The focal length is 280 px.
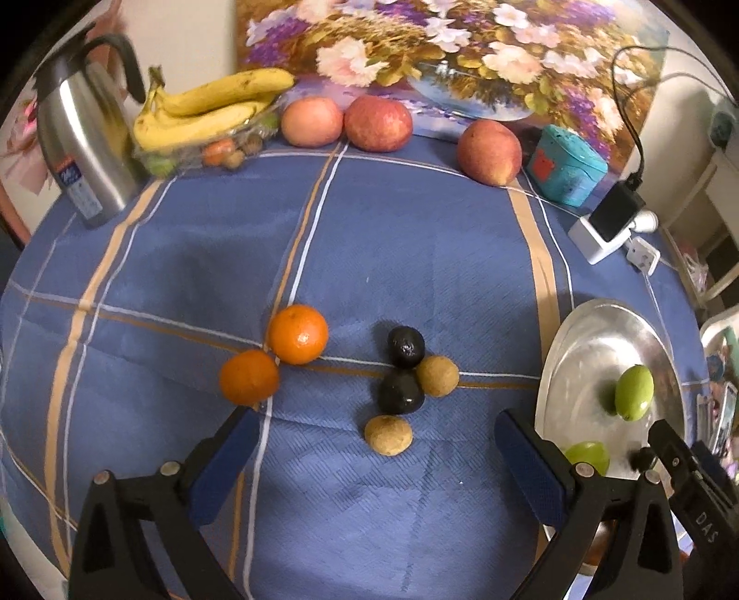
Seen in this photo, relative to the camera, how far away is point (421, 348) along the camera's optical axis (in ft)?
0.561

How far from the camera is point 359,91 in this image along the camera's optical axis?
26.9cm

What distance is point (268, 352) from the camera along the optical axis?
17.6cm

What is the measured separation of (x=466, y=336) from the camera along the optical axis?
19.3cm

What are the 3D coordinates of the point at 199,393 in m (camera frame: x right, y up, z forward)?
(-0.116, -0.046, 0.159)

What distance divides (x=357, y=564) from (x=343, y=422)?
0.308ft

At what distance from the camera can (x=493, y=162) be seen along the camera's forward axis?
0.242 meters

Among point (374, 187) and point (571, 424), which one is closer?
point (571, 424)

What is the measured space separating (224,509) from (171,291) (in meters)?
0.170

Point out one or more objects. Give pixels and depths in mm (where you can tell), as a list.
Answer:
- steel kettle (79,139)
- teal tin (566,166): 236 mm

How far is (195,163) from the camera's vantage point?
9.83 inches

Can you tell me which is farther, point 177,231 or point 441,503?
point 177,231

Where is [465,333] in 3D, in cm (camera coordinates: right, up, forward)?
(6.5, -0.6, 19.4)

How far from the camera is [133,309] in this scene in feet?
0.581

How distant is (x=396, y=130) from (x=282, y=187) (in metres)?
0.135

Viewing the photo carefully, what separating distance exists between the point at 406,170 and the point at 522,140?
0.194 m

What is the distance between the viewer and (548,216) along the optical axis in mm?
266

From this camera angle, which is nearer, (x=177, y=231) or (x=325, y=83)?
(x=177, y=231)
